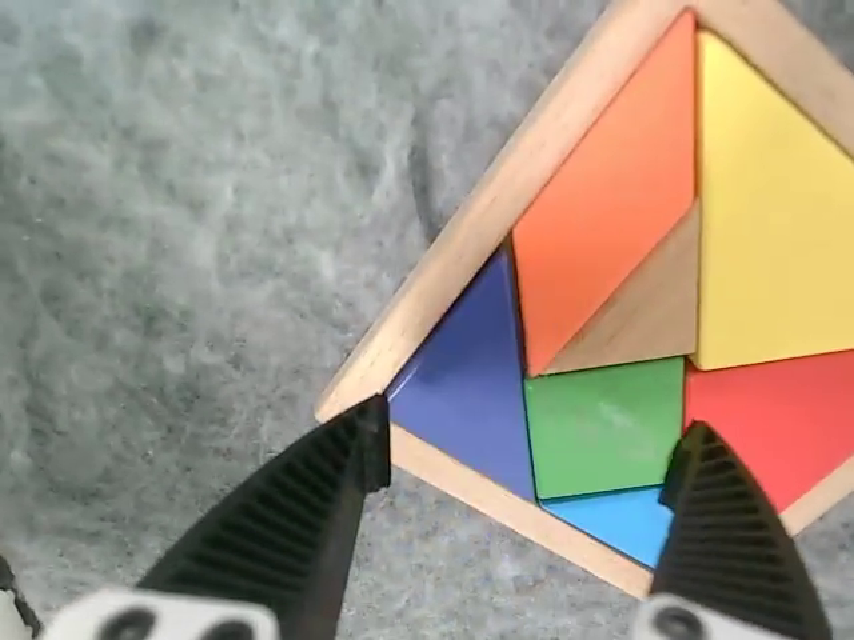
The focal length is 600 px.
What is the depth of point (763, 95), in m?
0.110
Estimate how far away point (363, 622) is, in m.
0.183
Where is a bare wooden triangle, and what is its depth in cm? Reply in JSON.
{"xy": [647, 320], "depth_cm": 12.9}
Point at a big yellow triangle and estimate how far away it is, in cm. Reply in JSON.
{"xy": [775, 179], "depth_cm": 11.7}
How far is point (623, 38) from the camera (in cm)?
10.6
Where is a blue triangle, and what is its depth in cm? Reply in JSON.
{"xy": [455, 396], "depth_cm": 14.1}
